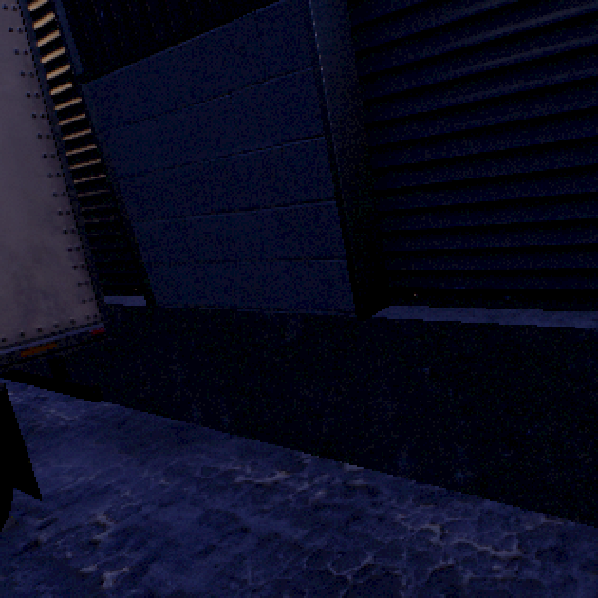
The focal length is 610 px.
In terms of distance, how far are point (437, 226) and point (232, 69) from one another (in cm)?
134

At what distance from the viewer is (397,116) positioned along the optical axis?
3.07 m

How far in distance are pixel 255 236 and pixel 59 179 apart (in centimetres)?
158

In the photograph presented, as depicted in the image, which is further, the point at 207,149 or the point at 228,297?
the point at 228,297

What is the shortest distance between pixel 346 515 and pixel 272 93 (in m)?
2.46

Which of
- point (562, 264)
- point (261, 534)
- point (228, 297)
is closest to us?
point (562, 264)

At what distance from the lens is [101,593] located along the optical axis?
332 cm

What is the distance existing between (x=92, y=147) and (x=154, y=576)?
3196mm

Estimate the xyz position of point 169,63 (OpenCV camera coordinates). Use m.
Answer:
(-0.71, -1.26, 3.72)

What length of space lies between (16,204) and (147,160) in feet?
2.93

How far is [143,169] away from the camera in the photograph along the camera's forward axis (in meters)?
4.22

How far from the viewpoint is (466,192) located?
2927 mm

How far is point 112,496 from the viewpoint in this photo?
4.53 metres

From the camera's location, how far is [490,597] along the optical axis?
2.76 m

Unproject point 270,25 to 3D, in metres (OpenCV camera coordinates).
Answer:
(-0.12, -1.24, 3.16)

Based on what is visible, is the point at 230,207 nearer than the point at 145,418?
Yes

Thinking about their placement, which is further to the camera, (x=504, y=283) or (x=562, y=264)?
(x=504, y=283)

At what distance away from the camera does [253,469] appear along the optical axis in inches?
181

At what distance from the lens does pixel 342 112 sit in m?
3.08

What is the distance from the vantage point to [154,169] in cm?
414

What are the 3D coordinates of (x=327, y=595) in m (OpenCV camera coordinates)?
(0.15, 1.57, 2.97)

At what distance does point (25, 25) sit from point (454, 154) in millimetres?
2932

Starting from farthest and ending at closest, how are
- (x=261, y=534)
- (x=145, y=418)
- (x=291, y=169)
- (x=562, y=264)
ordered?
(x=145, y=418), (x=261, y=534), (x=291, y=169), (x=562, y=264)
